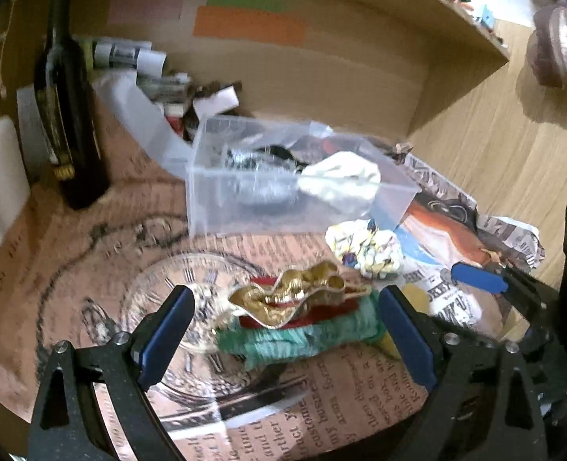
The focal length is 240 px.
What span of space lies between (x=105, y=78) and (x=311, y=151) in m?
0.345

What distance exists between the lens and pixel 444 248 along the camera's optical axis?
10.62 inches

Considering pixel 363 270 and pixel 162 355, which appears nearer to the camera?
pixel 162 355

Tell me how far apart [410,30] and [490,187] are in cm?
37.8

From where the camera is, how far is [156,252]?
0.204 m

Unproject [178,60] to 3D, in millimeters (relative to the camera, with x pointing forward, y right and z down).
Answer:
(328, -193, -304)

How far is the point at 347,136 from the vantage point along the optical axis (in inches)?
13.99

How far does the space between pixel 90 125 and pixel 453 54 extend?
2.217 ft

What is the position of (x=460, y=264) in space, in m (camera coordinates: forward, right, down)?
(0.174, 0.159, 0.032)

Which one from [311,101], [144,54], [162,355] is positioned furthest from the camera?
[311,101]

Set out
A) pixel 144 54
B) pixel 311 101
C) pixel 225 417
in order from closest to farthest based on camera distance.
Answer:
pixel 225 417
pixel 144 54
pixel 311 101

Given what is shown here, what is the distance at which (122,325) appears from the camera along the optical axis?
13.9 cm

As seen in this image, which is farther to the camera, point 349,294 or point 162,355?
point 349,294

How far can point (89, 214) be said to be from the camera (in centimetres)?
22.0

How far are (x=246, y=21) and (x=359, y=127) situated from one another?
341mm

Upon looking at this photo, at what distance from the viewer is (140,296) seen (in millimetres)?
163

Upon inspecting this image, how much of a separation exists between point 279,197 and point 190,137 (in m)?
0.237

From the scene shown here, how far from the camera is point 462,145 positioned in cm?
37.4

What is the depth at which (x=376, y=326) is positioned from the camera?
0.519ft

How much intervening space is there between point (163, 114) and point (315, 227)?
0.873ft

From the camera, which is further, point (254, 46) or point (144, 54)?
point (254, 46)

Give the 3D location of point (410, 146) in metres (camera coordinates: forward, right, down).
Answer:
(0.523, 0.320, -0.209)

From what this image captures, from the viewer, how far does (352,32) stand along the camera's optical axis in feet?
1.137
